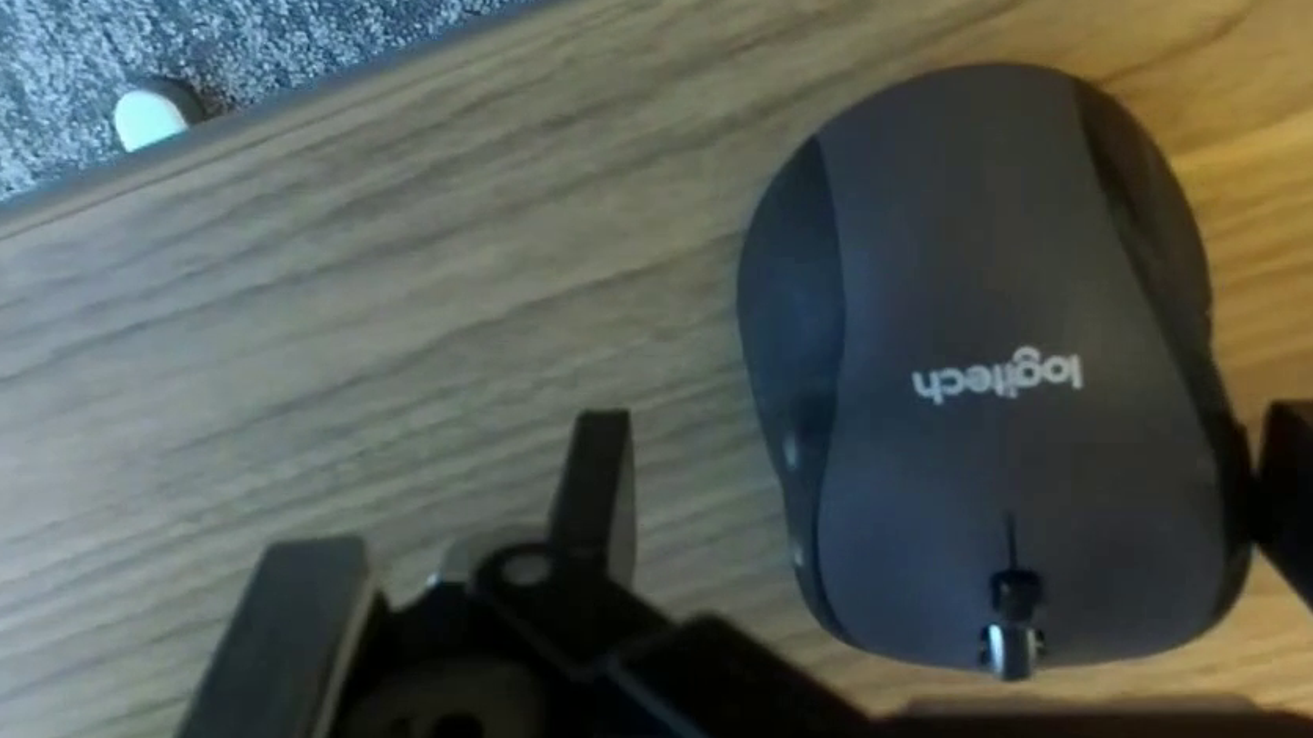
Query: How wide does the hand have to open to take the black Logitech mouse?
Result: 2.4 in
Query: At what distance from the camera does the black Logitech mouse appear?
Result: 5.8 in
